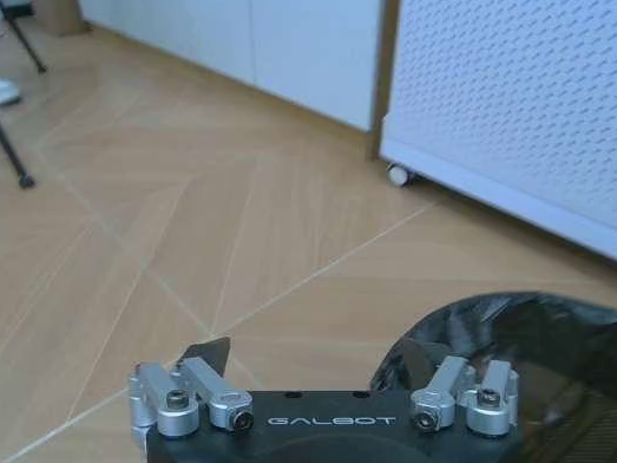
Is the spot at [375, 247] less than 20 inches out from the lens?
No.

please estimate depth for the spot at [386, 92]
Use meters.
Depth: 0.94 meters.

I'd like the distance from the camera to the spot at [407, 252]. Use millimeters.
I'd estimate 795 millimeters.

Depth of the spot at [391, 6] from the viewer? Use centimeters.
The spot at [391, 6] sits about 85 centimeters away.

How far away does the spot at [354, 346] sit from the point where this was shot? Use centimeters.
Close to 63 centimeters.

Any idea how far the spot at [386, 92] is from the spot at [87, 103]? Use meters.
They're about 0.92 meters apart.

